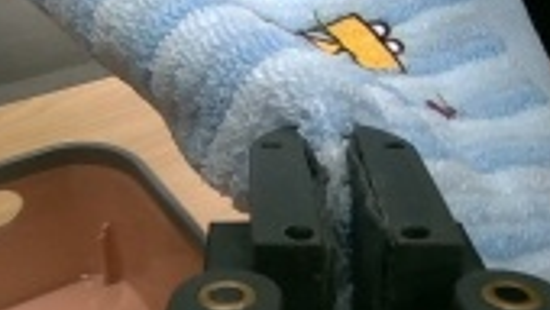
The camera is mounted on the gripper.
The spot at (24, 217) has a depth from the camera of 13.8 inches.
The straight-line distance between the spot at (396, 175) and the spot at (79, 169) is 11.1 inches.
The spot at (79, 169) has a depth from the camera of 13.8 inches.
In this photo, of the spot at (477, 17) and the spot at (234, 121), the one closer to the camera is the spot at (234, 121).
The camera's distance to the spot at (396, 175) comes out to 3.7 inches.
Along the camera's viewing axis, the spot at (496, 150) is 6.5 inches out.
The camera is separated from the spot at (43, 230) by 14.2 inches.
